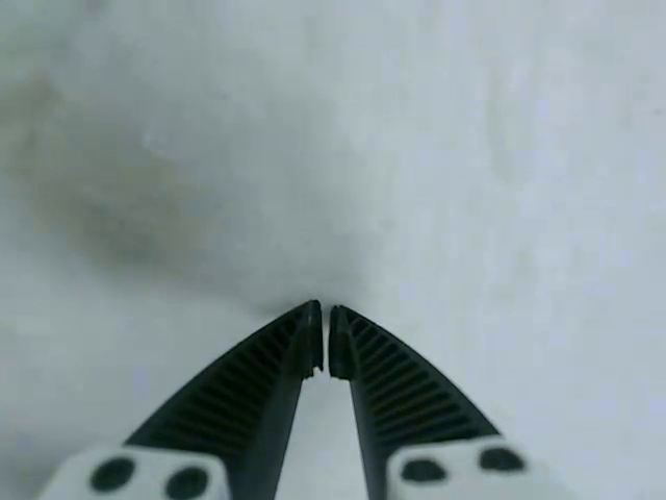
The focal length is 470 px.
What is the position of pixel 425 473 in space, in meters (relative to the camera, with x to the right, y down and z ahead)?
(0.015, 0.036, 0.075)

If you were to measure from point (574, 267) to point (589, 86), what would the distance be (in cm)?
4.4

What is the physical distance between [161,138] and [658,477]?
7.53 inches

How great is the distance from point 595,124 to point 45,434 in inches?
7.52

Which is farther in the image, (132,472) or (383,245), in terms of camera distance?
(383,245)

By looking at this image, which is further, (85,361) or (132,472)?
(85,361)

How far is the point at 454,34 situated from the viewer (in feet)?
0.310

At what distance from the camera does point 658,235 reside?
0.112 m

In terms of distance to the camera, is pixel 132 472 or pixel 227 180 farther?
pixel 227 180

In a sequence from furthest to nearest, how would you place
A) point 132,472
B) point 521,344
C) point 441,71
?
point 521,344 > point 441,71 > point 132,472

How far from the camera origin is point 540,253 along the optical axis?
0.116 meters

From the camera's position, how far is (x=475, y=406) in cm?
9.0

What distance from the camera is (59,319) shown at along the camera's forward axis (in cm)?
13.8

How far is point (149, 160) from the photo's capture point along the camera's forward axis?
111mm

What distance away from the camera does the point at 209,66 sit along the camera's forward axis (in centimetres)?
10.0

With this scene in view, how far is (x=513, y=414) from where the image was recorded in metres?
0.145

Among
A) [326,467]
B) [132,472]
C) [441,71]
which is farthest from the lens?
[326,467]

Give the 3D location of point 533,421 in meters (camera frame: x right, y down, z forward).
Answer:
(0.063, 0.055, 0.146)

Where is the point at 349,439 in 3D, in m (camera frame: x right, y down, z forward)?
(0.008, 0.067, 0.162)

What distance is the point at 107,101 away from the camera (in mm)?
105

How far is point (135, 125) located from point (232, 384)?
6.1 cm

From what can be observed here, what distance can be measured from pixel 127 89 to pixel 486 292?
9.9cm

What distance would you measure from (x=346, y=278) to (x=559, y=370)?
0.221 ft
